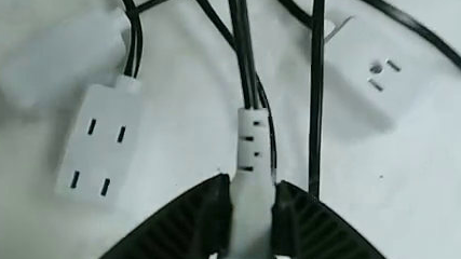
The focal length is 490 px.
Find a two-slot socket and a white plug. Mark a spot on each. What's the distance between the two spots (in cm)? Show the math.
Two-slot socket: at (377, 68), depth: about 21.0 cm
White plug: at (84, 46), depth: about 19.2 cm
Gap across the image: about 11.9 cm
Depth gap = 21.0 - 19.2 = 1.8 cm
Distance = sqrt(gap across the image^2 + depth gap^2) = sqrt(11.9^2 + 1.8^2) = 12.0 cm
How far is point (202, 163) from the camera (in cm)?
21.7
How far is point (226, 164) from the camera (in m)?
0.218
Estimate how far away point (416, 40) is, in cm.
23.3
